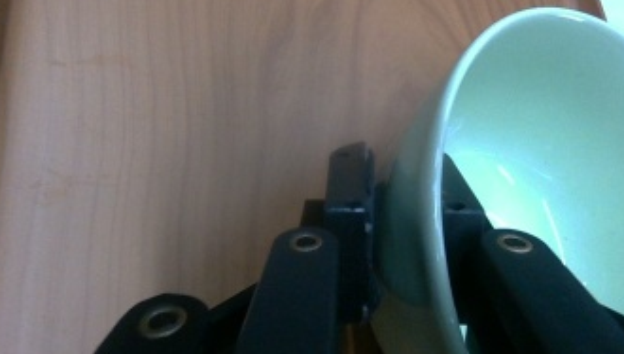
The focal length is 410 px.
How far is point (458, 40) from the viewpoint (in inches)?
6.89

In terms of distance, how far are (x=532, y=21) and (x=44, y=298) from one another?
0.134m

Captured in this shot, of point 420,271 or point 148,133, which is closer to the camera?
point 420,271

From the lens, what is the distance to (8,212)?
100mm

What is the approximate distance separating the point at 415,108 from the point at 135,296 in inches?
4.36

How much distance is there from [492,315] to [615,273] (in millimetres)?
111

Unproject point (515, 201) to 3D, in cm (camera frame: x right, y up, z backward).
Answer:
(8.2, -1.0, -15.9)

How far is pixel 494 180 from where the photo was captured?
15.9 centimetres

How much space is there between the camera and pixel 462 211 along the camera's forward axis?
7.3cm

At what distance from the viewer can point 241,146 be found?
125mm

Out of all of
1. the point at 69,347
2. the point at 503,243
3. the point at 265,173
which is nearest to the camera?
the point at 503,243

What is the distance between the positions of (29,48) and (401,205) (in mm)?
103

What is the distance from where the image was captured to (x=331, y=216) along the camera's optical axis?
0.078 meters

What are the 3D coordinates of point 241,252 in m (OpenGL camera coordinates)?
(-0.019, -0.021, -0.117)

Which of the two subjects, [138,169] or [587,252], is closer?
[138,169]

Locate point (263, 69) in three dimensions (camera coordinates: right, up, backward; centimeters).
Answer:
(-1.5, 3.5, -13.5)

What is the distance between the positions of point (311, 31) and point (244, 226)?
74 mm

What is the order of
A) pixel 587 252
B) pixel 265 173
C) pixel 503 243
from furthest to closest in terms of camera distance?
pixel 587 252 > pixel 265 173 > pixel 503 243

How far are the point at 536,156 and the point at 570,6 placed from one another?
5.06 inches

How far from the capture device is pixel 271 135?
5.09 inches

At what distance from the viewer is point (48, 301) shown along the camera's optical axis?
0.323ft

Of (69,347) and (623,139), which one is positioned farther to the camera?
(623,139)

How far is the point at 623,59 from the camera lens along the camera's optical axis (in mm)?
112
